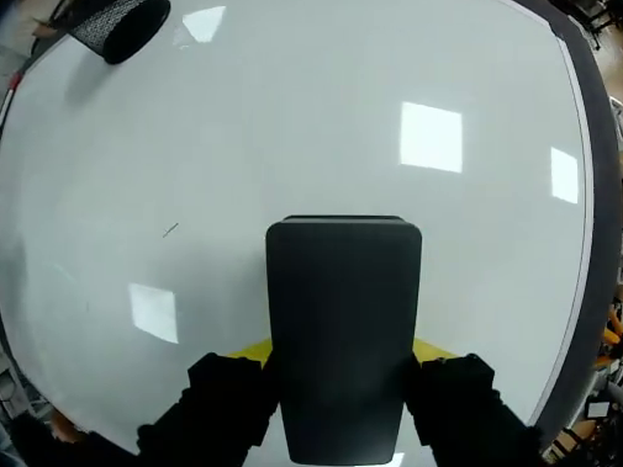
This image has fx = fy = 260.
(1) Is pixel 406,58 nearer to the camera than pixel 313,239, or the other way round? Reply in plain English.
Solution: Pixel 313,239 is nearer the lens.
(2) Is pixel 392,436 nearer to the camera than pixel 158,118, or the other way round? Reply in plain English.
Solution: Pixel 392,436 is nearer the lens.
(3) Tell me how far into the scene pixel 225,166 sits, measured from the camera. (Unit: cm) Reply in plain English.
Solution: Around 14.8 cm.
